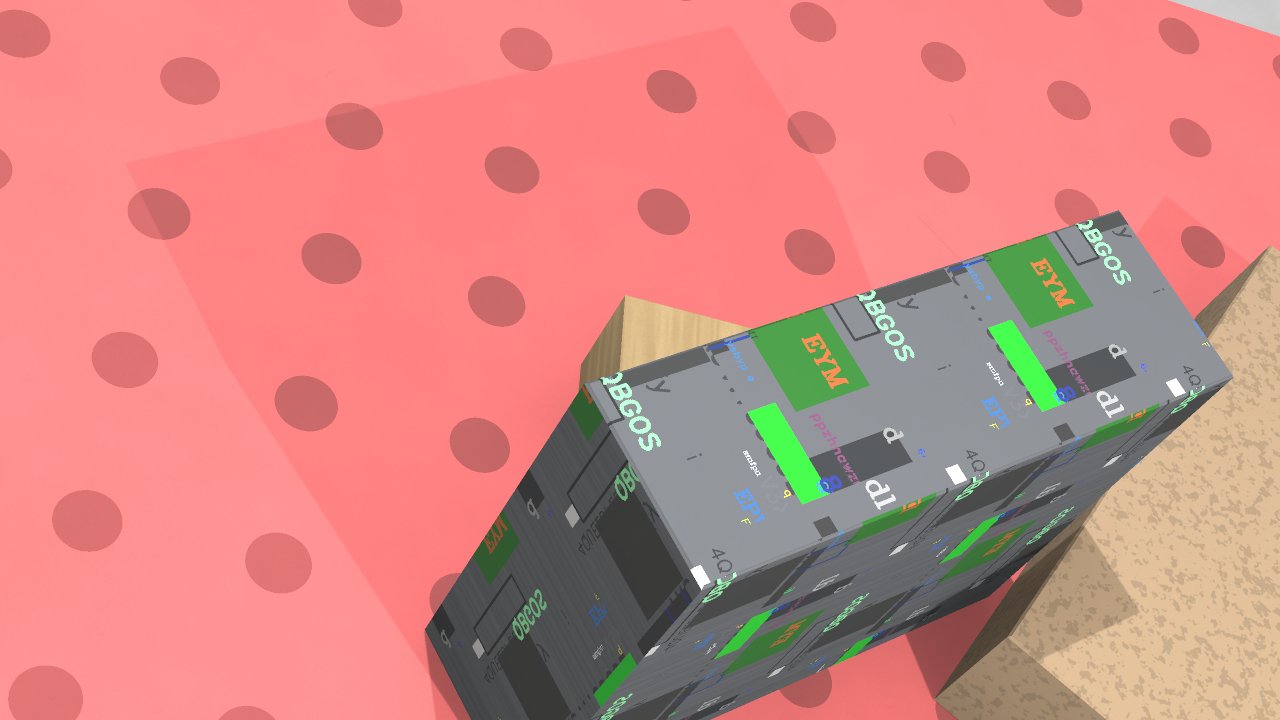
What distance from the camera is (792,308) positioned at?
2.449 ft

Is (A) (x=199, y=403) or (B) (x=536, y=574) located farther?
(A) (x=199, y=403)

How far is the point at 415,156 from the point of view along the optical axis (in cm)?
72.3

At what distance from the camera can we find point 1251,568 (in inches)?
27.20

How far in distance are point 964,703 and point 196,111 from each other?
313mm

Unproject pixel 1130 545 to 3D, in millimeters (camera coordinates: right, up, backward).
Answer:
(156, -59, -678)

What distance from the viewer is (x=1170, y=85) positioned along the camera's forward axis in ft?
2.893

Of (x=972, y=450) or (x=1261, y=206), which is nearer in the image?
(x=972, y=450)

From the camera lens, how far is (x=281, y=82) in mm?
719

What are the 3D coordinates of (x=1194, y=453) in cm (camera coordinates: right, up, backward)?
(18.4, -3.1, -70.9)

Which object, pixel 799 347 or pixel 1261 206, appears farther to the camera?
pixel 1261 206

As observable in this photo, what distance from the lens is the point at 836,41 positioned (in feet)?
2.706

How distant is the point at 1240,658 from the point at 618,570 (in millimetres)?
244

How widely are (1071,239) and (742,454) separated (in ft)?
0.451

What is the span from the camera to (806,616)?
0.586m

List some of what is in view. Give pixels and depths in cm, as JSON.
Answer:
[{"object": "box", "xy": [820, 482], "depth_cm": 52.6}]

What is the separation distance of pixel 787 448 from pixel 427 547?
15.9 cm

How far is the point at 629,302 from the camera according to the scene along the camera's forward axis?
2.186 feet
